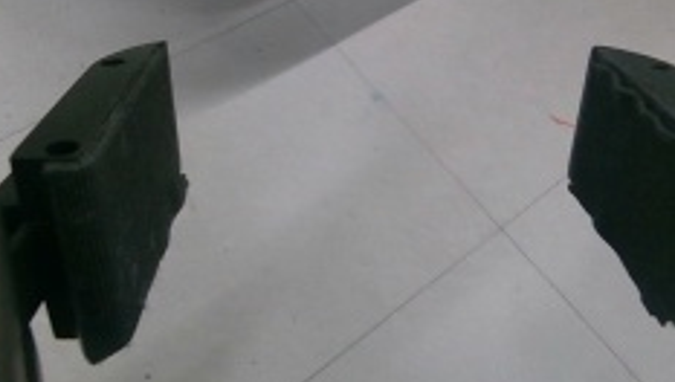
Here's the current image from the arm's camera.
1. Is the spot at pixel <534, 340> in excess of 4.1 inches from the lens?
yes
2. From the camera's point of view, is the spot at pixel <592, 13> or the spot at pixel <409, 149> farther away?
spot at pixel <592, 13>
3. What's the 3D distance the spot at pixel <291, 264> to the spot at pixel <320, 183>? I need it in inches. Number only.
0.9
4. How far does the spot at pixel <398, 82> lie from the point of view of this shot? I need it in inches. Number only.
7.1
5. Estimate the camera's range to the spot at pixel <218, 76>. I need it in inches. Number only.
6.9
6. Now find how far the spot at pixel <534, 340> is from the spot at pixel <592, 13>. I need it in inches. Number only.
4.5
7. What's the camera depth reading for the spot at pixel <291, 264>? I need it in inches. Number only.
6.0
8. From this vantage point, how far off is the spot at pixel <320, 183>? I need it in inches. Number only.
6.4
